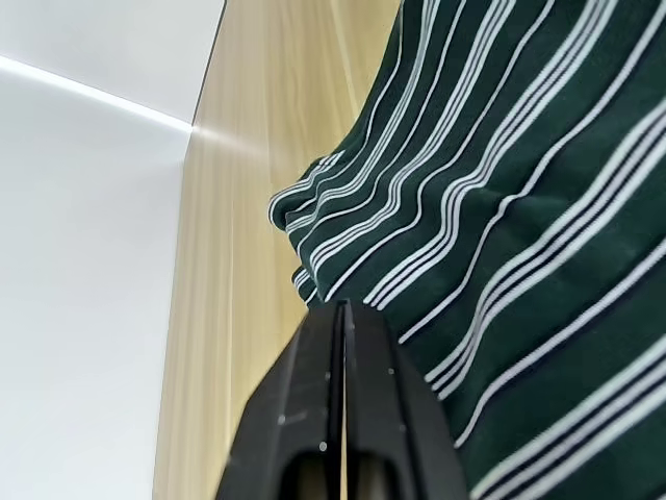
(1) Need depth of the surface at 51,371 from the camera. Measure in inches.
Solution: 21.4 in
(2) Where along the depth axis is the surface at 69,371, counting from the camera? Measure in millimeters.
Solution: 557 mm
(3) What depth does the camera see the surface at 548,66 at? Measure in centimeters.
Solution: 10.0 cm
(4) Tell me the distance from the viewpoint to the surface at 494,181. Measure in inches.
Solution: 3.7 in
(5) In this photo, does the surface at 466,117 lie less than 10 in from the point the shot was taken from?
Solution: yes
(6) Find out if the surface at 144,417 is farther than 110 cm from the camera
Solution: no
